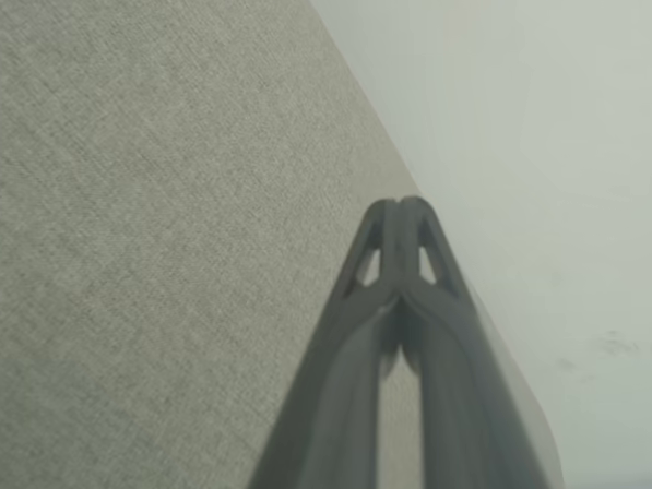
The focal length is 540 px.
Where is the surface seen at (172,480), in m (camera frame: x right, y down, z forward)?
(-0.051, 0.079, 0.202)

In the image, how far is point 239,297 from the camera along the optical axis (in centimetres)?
24.1

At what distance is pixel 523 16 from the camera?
1.786 feet

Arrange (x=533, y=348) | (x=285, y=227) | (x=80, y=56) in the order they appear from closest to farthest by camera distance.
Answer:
(x=80, y=56), (x=285, y=227), (x=533, y=348)

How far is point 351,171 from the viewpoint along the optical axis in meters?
0.350

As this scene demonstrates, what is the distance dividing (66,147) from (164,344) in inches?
2.98

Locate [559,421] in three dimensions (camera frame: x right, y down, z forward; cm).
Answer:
(45.7, 35.0, 103.1)

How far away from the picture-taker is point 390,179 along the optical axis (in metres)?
0.399

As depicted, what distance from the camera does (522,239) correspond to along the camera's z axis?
29.83 inches

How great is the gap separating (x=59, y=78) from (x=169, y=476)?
141 mm

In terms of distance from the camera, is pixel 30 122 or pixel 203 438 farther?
pixel 203 438

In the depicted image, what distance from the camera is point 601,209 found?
0.691 metres

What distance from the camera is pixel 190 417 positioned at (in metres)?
0.212

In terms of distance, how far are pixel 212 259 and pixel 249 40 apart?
0.431ft

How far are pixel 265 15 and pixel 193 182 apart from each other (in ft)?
0.450

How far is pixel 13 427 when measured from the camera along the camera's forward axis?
0.168m

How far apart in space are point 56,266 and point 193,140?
3.17 inches

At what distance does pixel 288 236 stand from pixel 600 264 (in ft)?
2.110

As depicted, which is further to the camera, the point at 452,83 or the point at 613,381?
the point at 613,381

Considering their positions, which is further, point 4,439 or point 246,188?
point 246,188

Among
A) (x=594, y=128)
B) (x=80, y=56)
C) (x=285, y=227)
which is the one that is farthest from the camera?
(x=594, y=128)

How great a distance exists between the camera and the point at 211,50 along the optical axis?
26.3cm

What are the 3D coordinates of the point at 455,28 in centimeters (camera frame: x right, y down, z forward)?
(14.7, -24.7, 57.4)
